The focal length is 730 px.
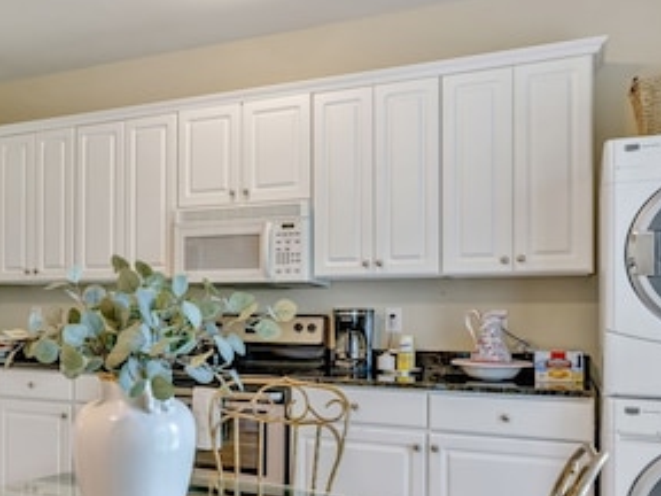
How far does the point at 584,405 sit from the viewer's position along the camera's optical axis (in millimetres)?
2868

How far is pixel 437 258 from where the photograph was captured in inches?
133

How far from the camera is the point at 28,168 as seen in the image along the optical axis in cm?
400

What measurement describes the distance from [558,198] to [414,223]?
0.59 metres

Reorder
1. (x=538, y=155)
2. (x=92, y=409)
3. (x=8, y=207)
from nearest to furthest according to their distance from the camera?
(x=92, y=409) < (x=538, y=155) < (x=8, y=207)

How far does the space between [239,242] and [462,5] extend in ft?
5.05

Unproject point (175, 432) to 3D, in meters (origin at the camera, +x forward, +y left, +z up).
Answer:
(1.44, 0.32, -0.38)

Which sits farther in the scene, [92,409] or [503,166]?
[503,166]

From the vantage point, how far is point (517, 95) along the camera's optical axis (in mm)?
3318

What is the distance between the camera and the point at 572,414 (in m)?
2.88

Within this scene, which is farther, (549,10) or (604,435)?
(549,10)

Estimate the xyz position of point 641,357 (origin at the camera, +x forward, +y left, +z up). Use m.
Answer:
(2.64, -1.01, -0.37)

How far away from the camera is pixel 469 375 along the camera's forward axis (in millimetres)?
3313

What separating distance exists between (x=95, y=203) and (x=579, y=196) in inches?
92.8

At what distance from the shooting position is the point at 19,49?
3.92 metres

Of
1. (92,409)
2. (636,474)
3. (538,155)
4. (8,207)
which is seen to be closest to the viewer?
(92,409)

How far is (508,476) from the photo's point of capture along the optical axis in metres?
2.94

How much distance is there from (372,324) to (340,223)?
0.54m

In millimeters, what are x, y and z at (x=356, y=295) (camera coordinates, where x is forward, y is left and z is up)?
(3751, -117, -244)

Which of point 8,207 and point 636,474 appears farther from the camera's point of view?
point 8,207

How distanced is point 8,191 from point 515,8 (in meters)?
2.83

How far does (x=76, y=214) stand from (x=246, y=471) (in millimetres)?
1711

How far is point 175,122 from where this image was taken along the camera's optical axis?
3.76m
